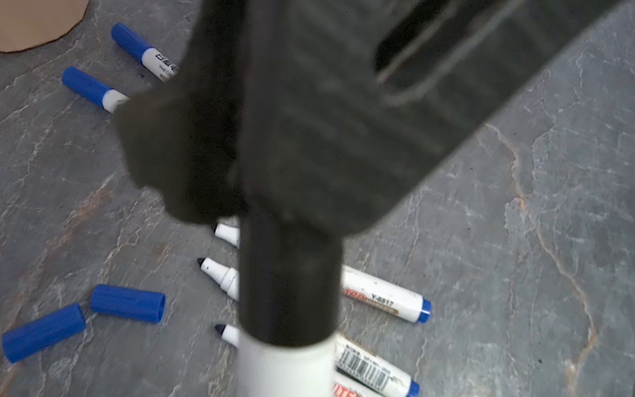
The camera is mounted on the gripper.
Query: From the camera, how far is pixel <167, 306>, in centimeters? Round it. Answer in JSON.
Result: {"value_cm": 21}
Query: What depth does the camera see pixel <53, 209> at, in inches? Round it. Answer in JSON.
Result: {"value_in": 9}
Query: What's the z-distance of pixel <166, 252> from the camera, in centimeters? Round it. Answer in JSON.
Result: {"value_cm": 23}
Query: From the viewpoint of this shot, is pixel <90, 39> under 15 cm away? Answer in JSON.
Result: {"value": false}
